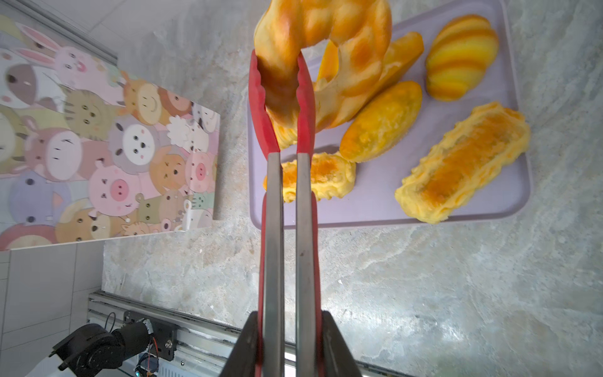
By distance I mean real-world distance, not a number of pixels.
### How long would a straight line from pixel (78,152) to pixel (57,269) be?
592 millimetres

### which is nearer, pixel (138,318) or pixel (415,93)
pixel (415,93)

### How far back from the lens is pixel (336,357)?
65 millimetres

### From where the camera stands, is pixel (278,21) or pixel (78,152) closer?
pixel (278,21)

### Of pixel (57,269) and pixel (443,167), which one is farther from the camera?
pixel (57,269)

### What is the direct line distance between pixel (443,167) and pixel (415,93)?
89 millimetres

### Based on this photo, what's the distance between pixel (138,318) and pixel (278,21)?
656 millimetres

